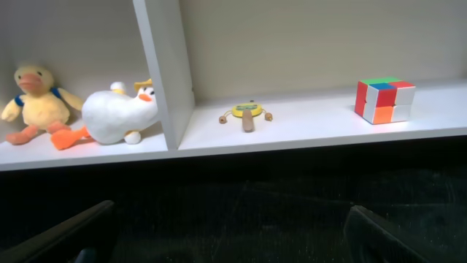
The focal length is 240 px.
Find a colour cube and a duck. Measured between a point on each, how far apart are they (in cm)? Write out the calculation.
Colour cube: pixel (384, 94), depth ~ 30.3 cm
Duck: pixel (119, 115), depth ~ 32.1 cm
Difference across the image ~ 34.8 cm
Depth difference = 32.1 - 30.3 = 1.8 cm
Distance = sqrt(difference across the image**2 + depth difference**2) = sqrt(34.8**2 + 1.8**2) = 34.8 cm
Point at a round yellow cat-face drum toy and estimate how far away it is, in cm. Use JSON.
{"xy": [245, 110], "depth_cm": 38.0}
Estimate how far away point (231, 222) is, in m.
0.310
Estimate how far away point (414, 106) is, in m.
0.363
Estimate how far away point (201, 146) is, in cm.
31.4
